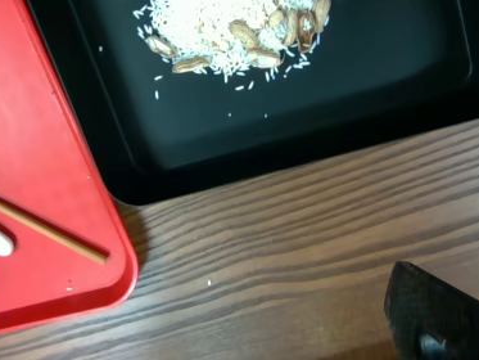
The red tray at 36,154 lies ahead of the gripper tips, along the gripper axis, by 23.5 cm.
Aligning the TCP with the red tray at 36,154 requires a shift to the left.
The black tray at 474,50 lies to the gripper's right.
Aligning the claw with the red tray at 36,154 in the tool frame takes 12.7 cm left and 9.5 cm down.
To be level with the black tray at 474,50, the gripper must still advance 19.0 cm.
